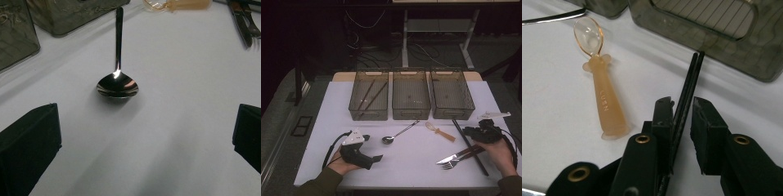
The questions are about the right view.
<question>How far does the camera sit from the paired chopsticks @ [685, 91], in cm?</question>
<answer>The depth is 14.3 centimetres.</answer>
